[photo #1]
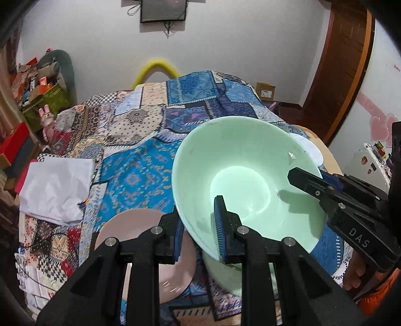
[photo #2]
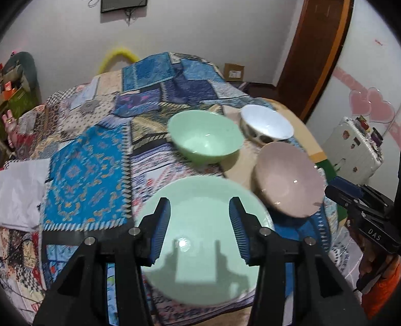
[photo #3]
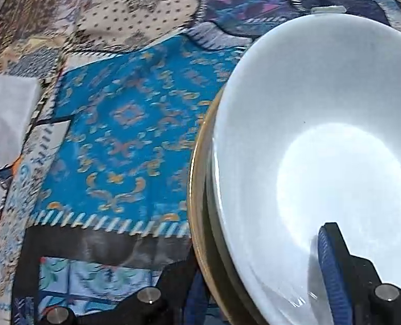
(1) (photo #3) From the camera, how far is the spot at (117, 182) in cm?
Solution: around 28.0cm
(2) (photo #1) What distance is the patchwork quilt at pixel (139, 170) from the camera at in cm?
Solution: around 34.8cm
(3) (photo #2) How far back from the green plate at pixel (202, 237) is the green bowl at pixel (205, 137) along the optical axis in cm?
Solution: around 13.8cm
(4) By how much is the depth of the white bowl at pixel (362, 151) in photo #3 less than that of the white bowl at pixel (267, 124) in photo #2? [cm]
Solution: 26.9cm
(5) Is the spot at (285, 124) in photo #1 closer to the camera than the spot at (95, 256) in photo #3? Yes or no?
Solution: no
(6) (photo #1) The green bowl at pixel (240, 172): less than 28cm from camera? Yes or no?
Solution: yes
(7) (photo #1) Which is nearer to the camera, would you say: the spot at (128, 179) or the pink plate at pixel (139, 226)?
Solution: the pink plate at pixel (139, 226)
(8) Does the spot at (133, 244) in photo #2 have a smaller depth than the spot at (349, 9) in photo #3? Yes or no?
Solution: yes
